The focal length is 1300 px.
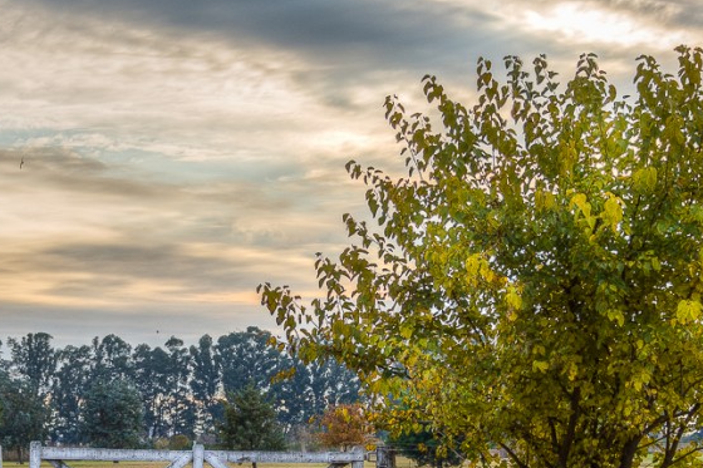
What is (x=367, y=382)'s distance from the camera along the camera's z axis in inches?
621

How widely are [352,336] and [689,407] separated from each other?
13.5ft

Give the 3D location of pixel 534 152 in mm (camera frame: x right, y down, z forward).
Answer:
(2230, -995, 16141)

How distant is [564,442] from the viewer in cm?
1600

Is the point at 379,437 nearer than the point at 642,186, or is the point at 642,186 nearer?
the point at 642,186

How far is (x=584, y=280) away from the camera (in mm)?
15092

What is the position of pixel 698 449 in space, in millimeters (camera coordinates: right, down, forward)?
(4291, 2680, 16309)

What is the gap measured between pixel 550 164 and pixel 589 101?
0.91 m

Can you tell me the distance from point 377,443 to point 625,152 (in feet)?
16.1

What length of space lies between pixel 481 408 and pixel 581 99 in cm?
393

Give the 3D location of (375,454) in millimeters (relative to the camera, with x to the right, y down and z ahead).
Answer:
(317, 2892, 17006)

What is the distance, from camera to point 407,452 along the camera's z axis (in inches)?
767

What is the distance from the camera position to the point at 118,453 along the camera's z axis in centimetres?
1790

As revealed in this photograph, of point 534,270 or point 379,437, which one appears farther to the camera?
point 379,437

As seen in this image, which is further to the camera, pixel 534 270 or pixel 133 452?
pixel 133 452

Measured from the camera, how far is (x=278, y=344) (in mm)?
15770

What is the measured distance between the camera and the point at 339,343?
1603 cm

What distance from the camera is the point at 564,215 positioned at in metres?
15.0

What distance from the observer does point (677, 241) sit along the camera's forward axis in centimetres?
1494

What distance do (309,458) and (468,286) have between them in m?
3.27

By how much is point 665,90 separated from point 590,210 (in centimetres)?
212
